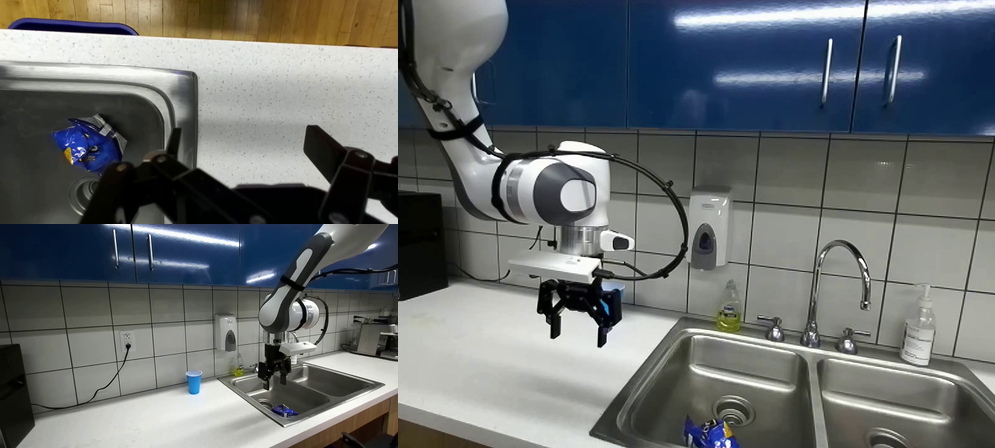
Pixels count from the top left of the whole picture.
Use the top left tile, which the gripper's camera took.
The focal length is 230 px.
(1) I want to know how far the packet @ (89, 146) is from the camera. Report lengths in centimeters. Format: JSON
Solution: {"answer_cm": 41.0}
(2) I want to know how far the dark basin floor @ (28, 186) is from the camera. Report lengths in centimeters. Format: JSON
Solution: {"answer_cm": 51.1}
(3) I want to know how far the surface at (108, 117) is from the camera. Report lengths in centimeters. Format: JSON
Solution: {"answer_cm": 46.3}
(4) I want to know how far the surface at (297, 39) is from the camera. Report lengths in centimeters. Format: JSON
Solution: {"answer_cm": 118.1}
